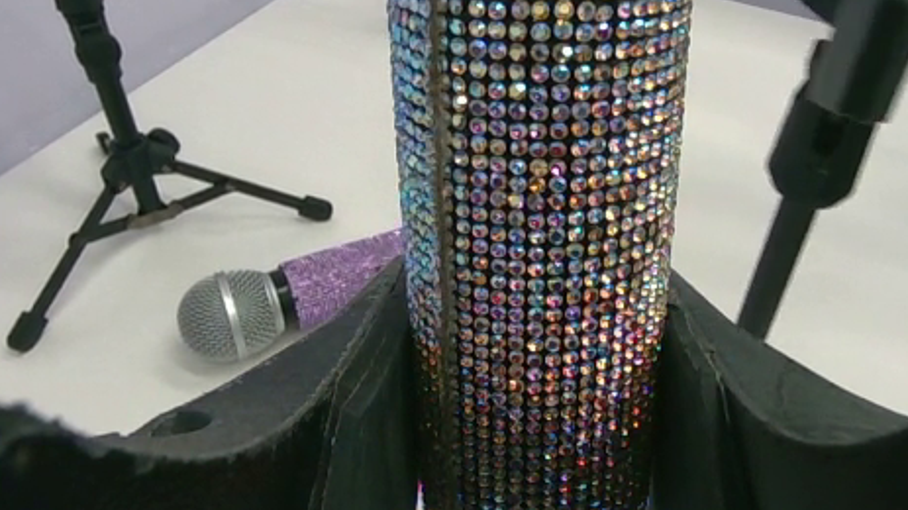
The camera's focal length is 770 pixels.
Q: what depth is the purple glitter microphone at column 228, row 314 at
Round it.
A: roughly 41 cm
